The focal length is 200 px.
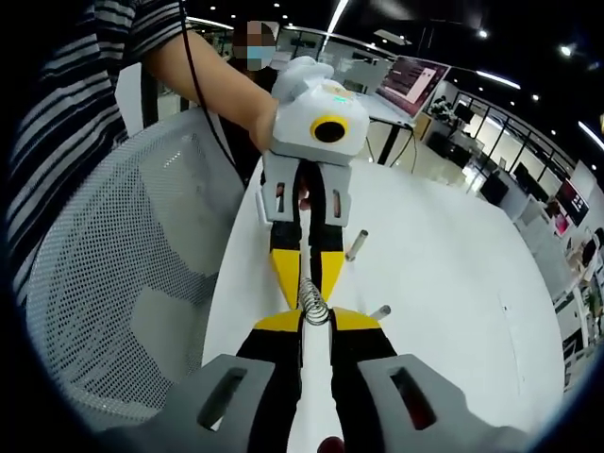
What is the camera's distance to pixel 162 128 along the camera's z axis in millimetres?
171

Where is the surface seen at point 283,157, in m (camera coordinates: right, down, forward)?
(-0.023, -0.057, 0.165)

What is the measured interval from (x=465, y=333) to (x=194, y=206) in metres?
0.472

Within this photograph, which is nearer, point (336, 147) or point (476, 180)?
point (336, 147)

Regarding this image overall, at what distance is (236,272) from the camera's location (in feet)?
0.794

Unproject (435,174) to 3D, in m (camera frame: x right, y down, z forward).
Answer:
(2.236, -0.889, 2.994)

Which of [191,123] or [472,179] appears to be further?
[472,179]

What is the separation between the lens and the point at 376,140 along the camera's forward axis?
2.956m

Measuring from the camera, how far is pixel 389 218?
15.39 inches

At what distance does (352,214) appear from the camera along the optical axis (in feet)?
1.227

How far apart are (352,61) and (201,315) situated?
19.339 feet

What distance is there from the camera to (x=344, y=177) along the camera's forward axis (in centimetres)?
17.9

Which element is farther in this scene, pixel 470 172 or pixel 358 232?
pixel 470 172

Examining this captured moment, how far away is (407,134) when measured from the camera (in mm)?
4002

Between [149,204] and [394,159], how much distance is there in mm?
3176

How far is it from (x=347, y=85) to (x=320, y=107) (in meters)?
5.604

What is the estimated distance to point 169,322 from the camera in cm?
16.7
